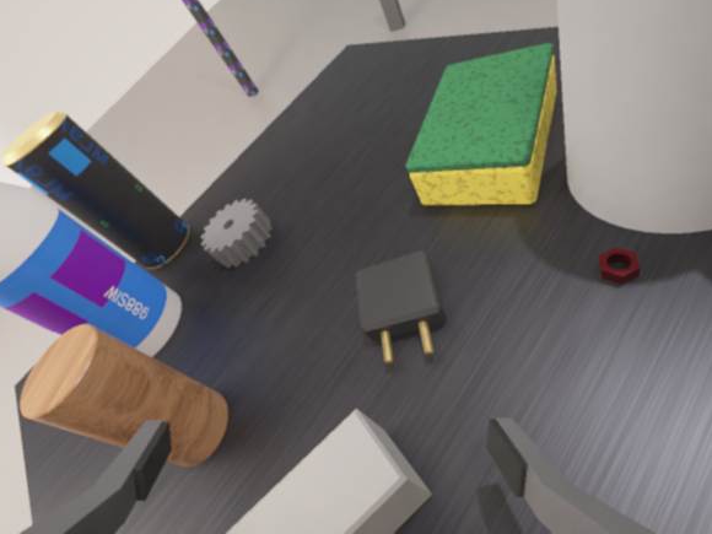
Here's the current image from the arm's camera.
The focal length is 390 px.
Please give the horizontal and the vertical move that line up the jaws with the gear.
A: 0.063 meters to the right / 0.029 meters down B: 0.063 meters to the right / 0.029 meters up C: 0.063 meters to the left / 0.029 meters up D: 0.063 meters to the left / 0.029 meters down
C
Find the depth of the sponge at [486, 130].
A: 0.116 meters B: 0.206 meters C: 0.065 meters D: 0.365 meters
B
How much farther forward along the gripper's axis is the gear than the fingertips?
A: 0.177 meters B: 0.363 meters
A
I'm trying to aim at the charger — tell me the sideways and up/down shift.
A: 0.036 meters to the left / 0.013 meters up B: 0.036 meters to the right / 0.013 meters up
B
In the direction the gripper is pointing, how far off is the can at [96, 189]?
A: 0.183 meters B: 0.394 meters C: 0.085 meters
A
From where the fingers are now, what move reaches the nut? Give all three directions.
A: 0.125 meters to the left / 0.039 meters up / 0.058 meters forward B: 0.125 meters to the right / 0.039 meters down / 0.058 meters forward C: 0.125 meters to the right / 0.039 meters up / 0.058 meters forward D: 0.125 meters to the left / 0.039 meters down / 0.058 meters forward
C
